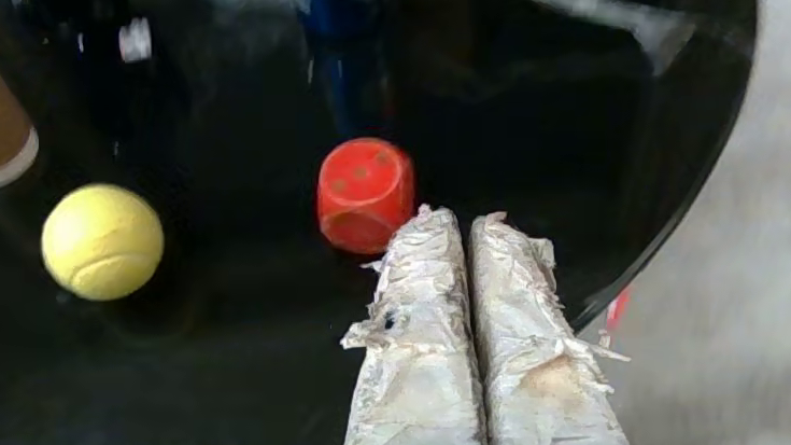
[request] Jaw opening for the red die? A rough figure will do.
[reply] about 2 inches
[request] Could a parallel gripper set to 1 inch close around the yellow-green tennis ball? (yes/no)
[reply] no
